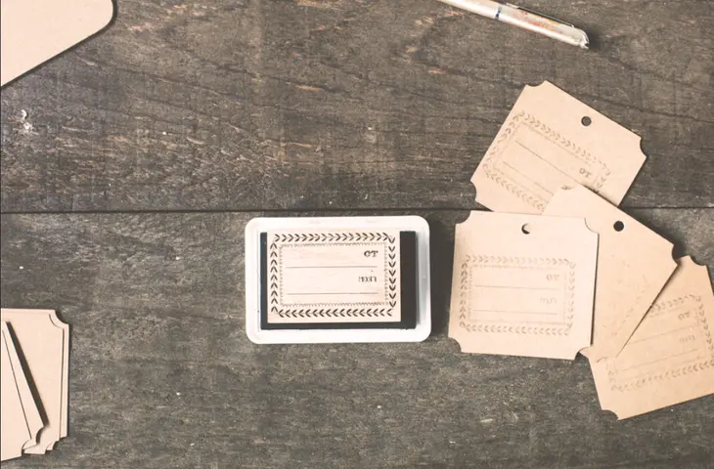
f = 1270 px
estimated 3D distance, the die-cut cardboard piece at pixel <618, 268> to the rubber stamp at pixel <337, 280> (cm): 15.3
